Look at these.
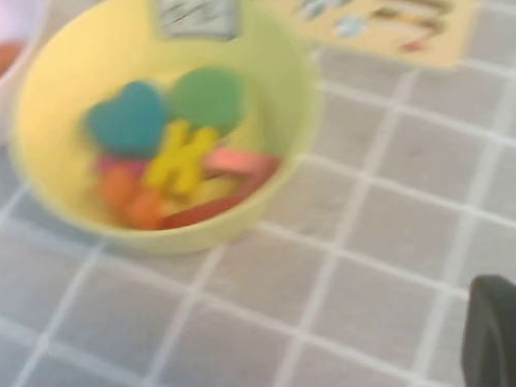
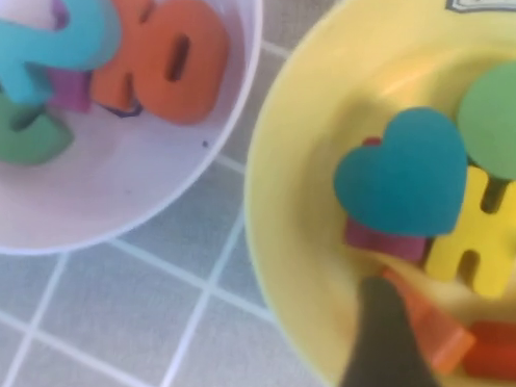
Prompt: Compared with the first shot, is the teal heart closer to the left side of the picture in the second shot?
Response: no

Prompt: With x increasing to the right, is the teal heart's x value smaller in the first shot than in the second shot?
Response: yes

